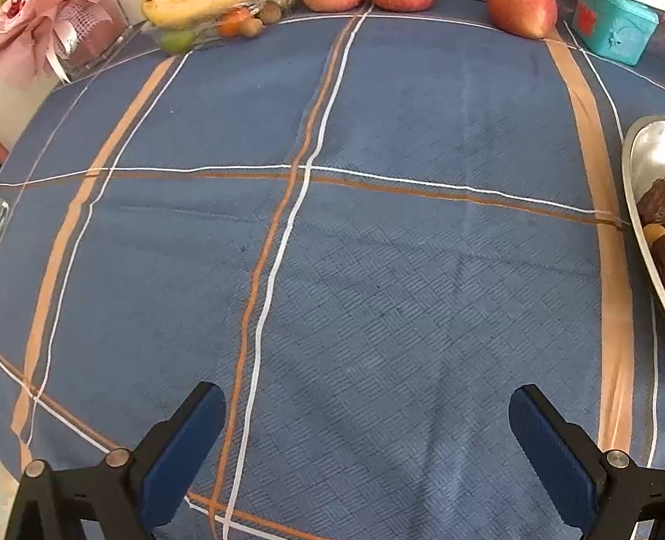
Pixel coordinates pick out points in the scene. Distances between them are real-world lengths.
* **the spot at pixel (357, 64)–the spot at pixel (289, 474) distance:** 29.8 centimetres
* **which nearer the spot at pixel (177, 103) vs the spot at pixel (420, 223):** the spot at pixel (420, 223)
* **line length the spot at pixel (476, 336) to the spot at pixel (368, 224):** 8.6 centimetres
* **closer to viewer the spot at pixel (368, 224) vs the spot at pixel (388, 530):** the spot at pixel (388, 530)
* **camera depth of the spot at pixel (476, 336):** 16.0 centimetres
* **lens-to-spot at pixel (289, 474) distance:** 14.8 centimetres
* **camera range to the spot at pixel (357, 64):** 25.2 centimetres
